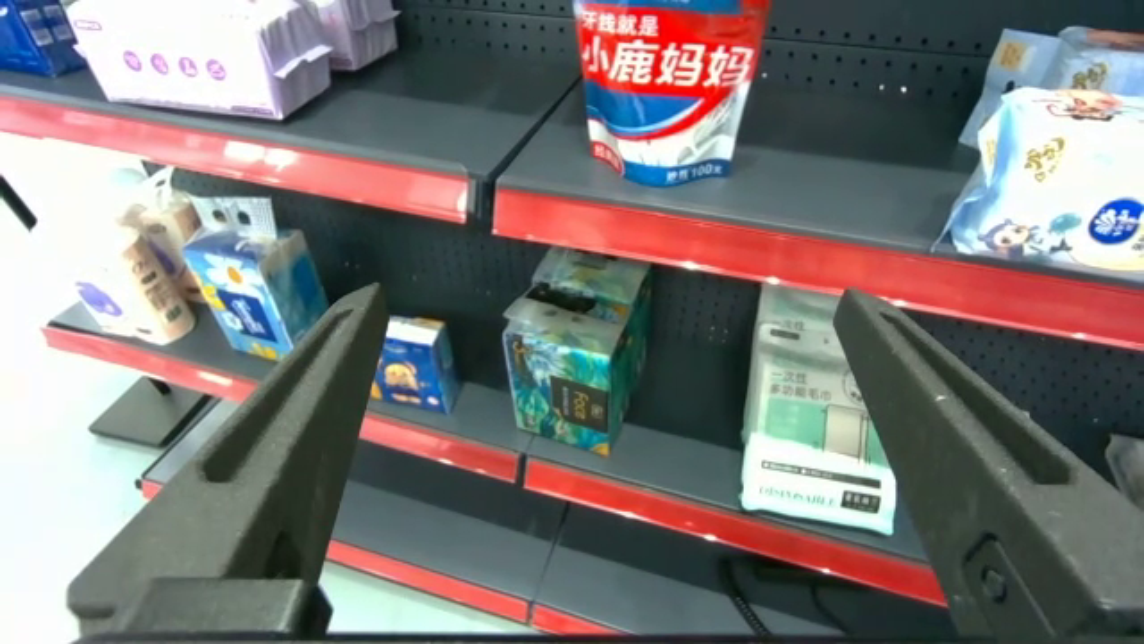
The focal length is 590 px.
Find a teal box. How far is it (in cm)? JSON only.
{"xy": [256, 274], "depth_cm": 72.0}
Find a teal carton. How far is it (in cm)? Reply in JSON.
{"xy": [415, 381], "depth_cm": 74.5}
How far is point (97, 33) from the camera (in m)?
0.529
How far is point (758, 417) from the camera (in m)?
0.704
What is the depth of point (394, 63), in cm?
67.9
